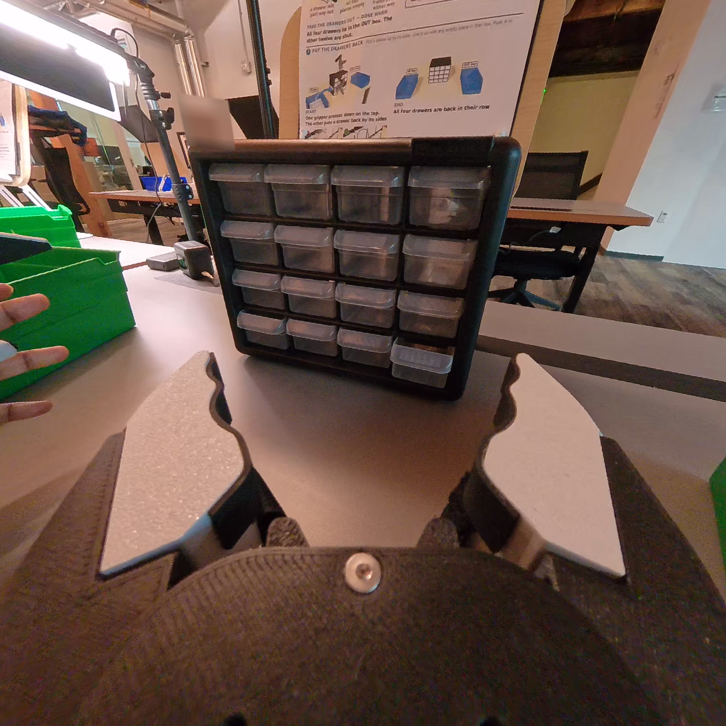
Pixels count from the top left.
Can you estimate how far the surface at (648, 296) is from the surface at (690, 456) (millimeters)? Around 3248 mm, point to point.
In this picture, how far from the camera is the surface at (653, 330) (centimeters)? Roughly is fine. Around 45 cm.
